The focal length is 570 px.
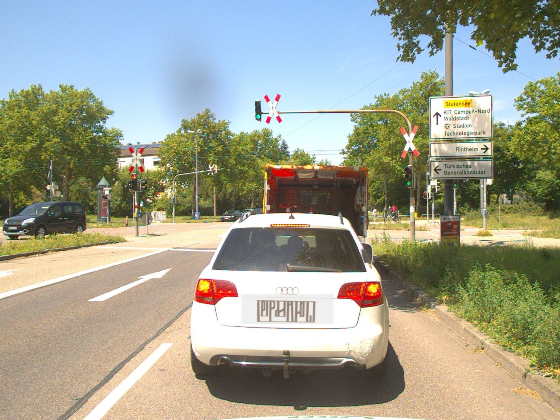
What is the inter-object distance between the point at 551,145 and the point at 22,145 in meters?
56.4

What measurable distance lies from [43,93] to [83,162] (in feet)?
30.1

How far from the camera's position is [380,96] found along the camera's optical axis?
227 feet

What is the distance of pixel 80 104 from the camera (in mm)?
68884

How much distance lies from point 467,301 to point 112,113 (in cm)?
6966

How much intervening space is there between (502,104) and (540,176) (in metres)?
46.9

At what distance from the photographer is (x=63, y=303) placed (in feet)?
29.6

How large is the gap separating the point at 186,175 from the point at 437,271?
218 ft

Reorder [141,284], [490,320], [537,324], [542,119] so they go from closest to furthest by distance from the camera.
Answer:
[537,324], [490,320], [141,284], [542,119]

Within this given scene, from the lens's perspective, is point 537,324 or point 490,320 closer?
point 537,324

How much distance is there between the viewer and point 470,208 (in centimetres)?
6260

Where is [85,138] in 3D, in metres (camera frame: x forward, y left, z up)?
(68.45, 23.32, 8.20)

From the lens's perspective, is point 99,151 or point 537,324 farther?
point 99,151

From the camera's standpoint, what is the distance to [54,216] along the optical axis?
92.9 feet

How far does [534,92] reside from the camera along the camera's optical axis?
50.4 m

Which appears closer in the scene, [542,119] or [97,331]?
[97,331]

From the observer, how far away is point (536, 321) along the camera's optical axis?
5560mm

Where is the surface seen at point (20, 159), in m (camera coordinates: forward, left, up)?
(67.90, 30.63, 5.66)

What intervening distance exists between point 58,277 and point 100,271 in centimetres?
131

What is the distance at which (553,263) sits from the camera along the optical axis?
13.5 m

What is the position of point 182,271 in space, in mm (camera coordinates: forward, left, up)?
(13550, 2316, -1385)

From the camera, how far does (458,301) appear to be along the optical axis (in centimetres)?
817

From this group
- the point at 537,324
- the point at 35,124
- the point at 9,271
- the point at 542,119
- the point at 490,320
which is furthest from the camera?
the point at 35,124
